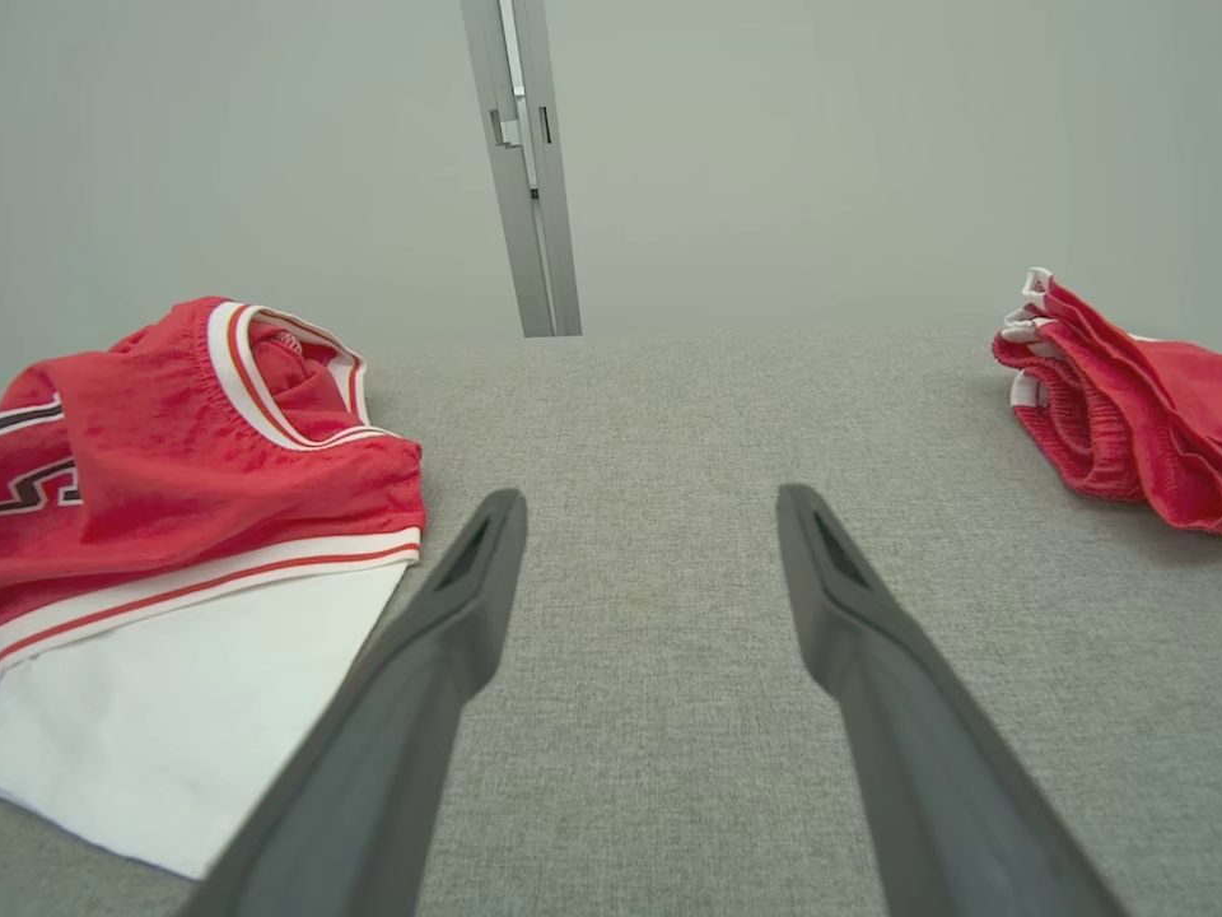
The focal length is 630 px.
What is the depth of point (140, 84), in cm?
67.9
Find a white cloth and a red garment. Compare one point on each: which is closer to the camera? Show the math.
White cloth: pixel (144, 730), depth ≈ 21.0 cm
Red garment: pixel (177, 473), depth ≈ 24.5 cm
Compare the depths: 21.0 < 24.5
Closer: white cloth
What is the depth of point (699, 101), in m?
0.648
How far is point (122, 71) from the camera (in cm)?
67.2
